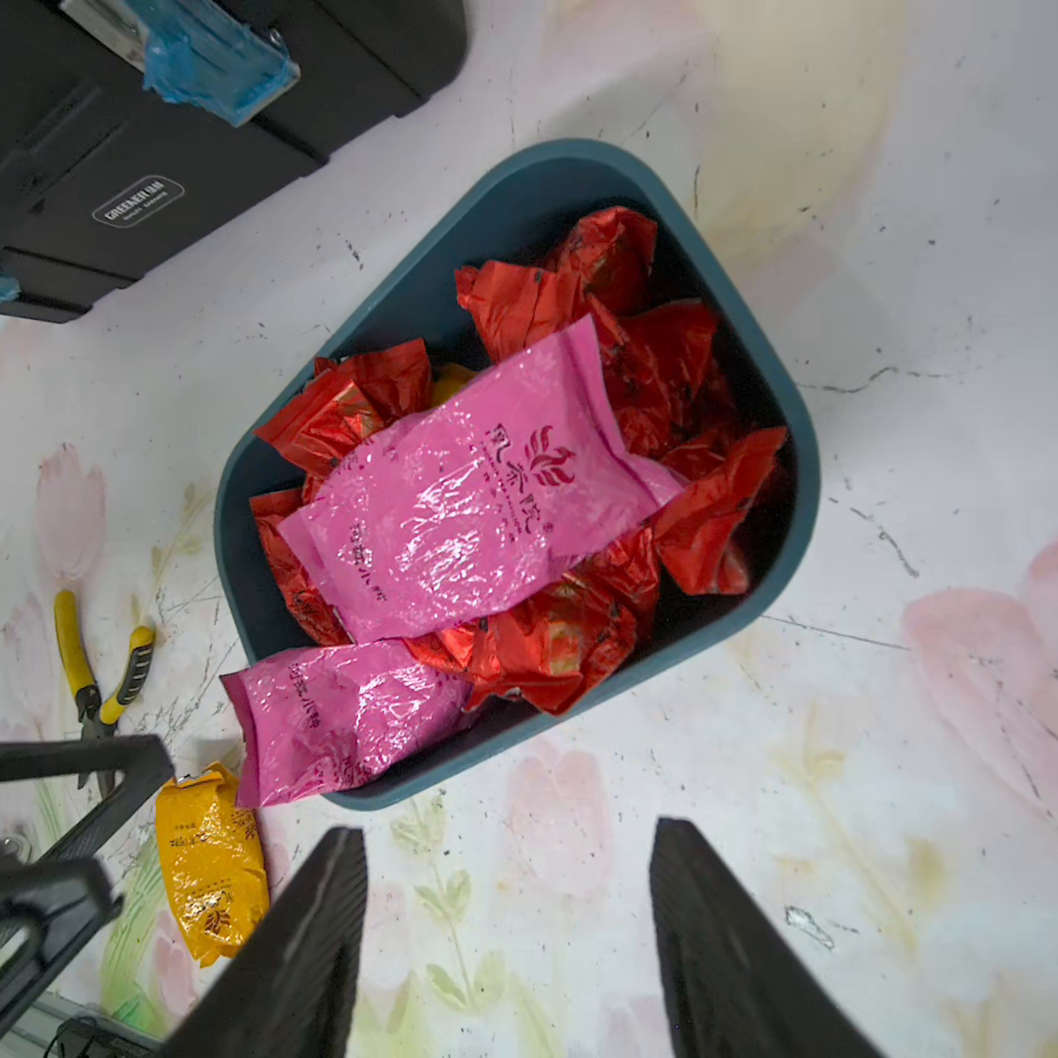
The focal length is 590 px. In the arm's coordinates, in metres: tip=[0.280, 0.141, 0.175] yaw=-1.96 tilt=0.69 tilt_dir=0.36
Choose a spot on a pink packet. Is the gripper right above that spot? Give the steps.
Pink packet: at (453, 515)
Going straight down, the gripper lands at: (705, 662)
Offset right in the image ≈ -0.054 m
Offset up in the image ≈ 0.052 m
Image right, in the arm's axes = (cos(yaw), sin(yaw)) = (cos(-1.96), sin(-1.96)) = (-0.379, -0.925)
Image up, in the arm's axes = (-sin(yaw), cos(yaw)) = (0.925, -0.379)
Move = offset right * image right + offset up * image up = -0.054 * (-0.379, -0.925) + 0.052 * (0.925, -0.379) = (0.069, 0.030) m
Target = tip + move = (0.280, 0.141) + (0.069, 0.030) = (0.349, 0.171) m
Length of the move = sqrt(0.069^2 + 0.030^2) = 0.075 m
Lined up (within 0.02 m)? 0.075 >= 0.02, so no
